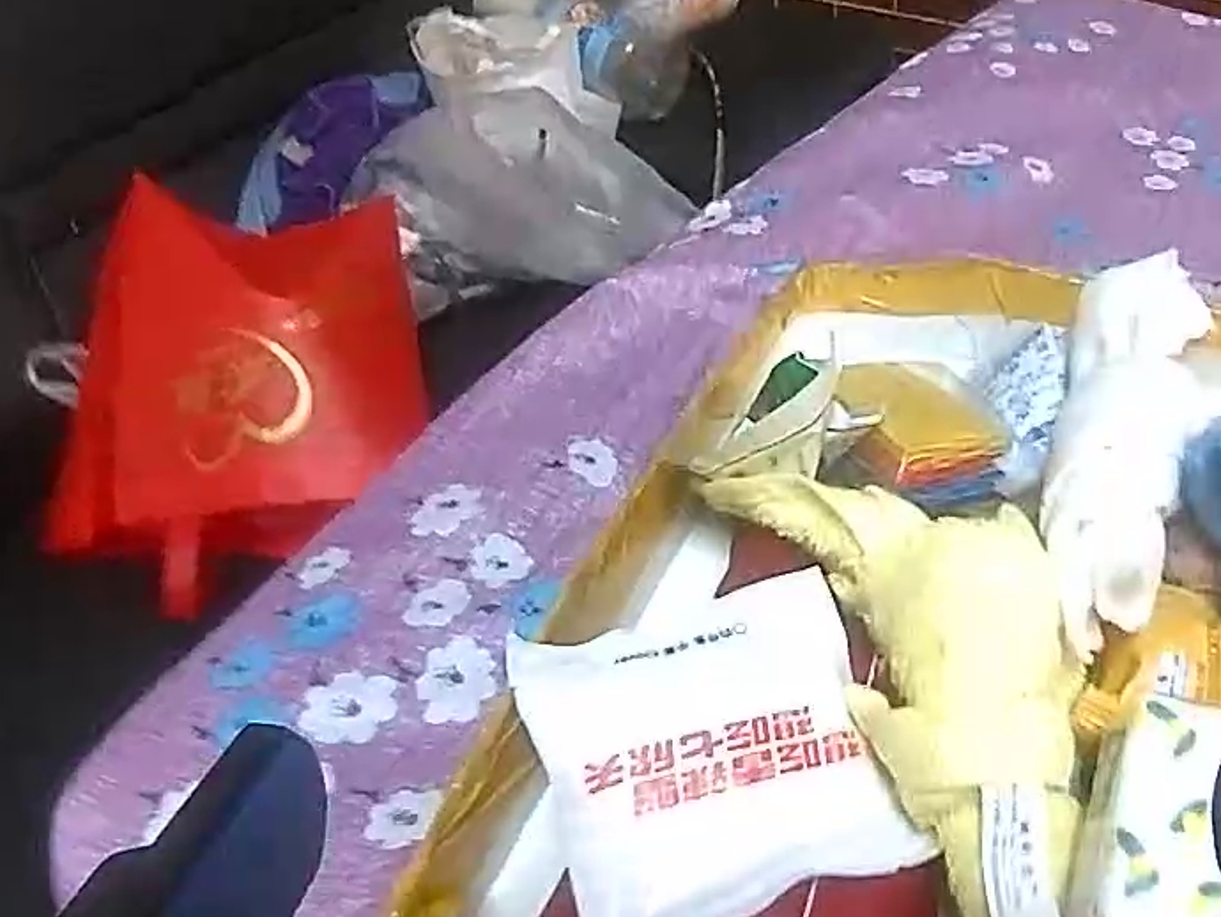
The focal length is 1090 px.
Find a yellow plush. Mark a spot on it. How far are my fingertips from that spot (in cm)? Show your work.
Where the fingertips would meet: pixel (766, 700), depth ~ 13.1 cm
Yellow plush: pixel (958, 599), depth ~ 22.7 cm
Forward = object depth - fingertip depth = 22.7 - 13.1 = 9.6 cm
Right of the fingertips ~ 4.1 cm
Down from the fingertips ~ 0.4 cm
Straight-line distance = sqrt(forward**2 + right**2 + down**2) = sqrt(9.6**2 + 4.1**2 + 0.4**2) = 10.4 cm
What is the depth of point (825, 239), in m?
0.47
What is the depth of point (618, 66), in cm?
121.0
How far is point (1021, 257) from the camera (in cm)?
47.7
